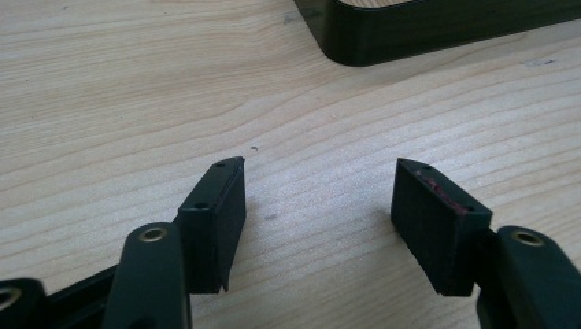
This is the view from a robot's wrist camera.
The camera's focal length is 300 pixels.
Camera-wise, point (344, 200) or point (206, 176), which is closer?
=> point (206, 176)
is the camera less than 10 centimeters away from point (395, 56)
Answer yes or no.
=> no
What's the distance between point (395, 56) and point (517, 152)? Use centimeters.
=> 6.9 centimeters
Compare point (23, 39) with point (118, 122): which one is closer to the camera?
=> point (118, 122)
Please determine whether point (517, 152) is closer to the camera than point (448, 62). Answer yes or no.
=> yes
